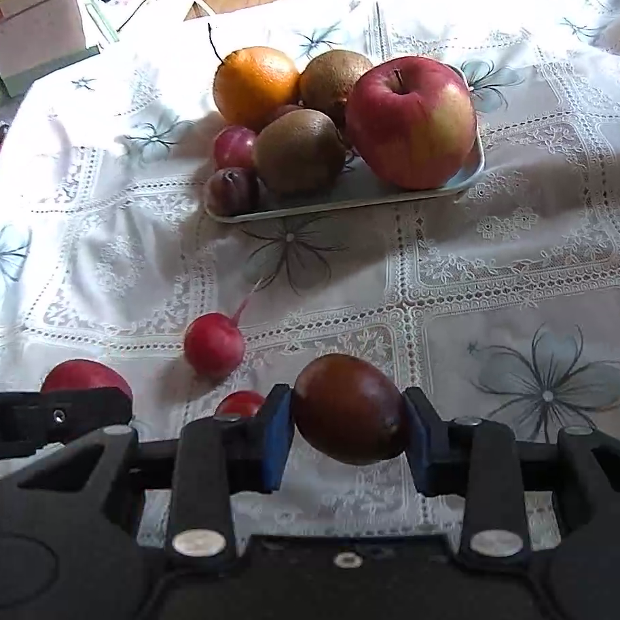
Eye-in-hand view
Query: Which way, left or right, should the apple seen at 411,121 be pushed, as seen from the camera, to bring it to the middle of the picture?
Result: Left.
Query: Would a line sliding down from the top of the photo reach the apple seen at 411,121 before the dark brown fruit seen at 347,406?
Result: Yes.
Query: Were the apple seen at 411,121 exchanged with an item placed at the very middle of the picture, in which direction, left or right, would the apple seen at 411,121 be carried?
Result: Left.
